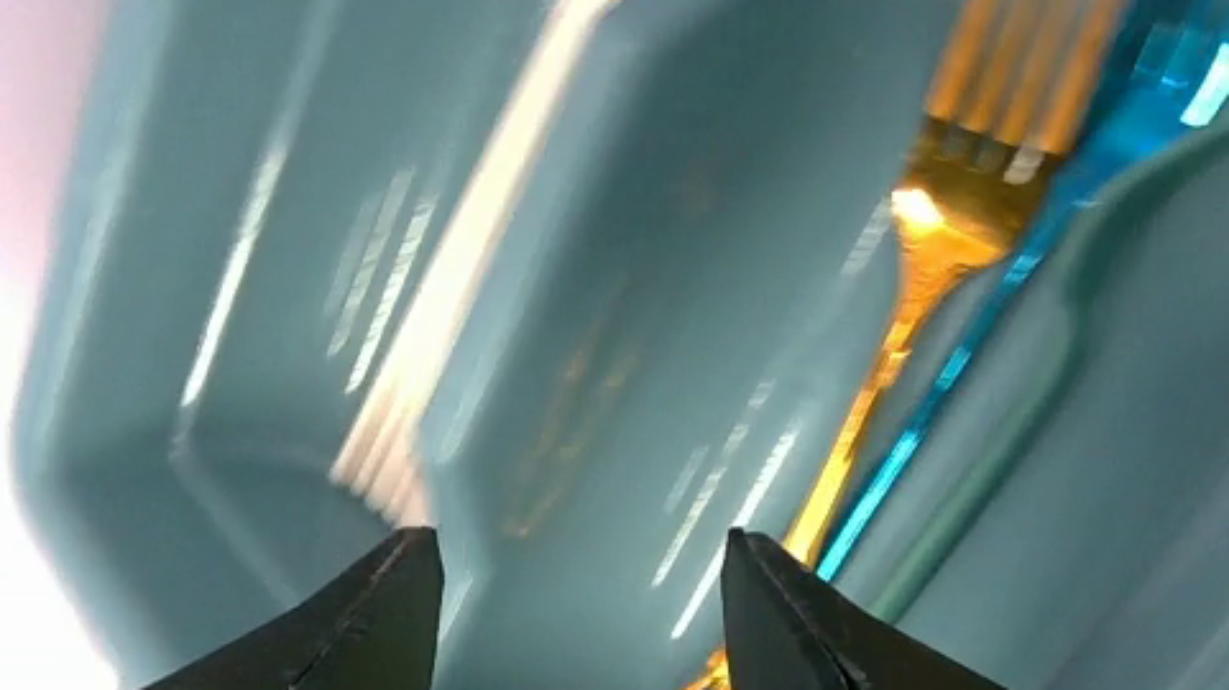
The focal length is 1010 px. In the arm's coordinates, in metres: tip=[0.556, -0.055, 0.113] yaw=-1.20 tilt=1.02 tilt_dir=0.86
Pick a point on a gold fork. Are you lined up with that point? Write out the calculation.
Gold fork: at (1020, 70)
Where the gripper would land if lowered vertically: (837, 503)
Gap right in the image ≈ 0.041 m
Gap up in the image ≈ 0.084 m
Image right, in the arm's axes = (cos(yaw), sin(yaw)) = (cos(-1.20), sin(-1.20)) = (0.362, -0.932)
Image up, in the arm's axes = (-sin(yaw), cos(yaw)) = (0.932, 0.362)
Move = gap right × image right + gap up × image up = 0.041 × (0.362, -0.932) + 0.084 × (0.932, 0.362) = (0.093, -0.008) m
New position = tip + move = (0.556, -0.055) + (0.093, -0.008) = (0.649, -0.063) m
Distance to move = √(0.093² + (-0.008)²) = 0.093 m
Lined up (within 0.02 m)? 0.093 ≥ 0.02, so no
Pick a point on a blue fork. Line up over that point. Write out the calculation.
Blue fork: at (1184, 44)
Where the gripper would land if lowered vertically: (837, 503)
Gap right in the image ≈ 0.068 m
Gap up in the image ≈ 0.083 m
Image right, in the arm's axes = (cos(yaw), sin(yaw)) = (cos(-1.20), sin(-1.20)) = (0.362, -0.932)
Image up, in the arm's axes = (-sin(yaw), cos(yaw)) = (0.932, 0.362)
Move = gap right × image right + gap up × image up = 0.068 × (0.362, -0.932) + 0.083 × (0.932, 0.362) = (0.102, -0.033) m
New position = tip + move = (0.556, -0.055) + (0.102, -0.033) = (0.658, -0.088) m
Distance to move = √(0.102² + (-0.033)²) = 0.107 m
Lined up to begin with (within 0.02 m)? 0.107 ≥ 0.02, so no
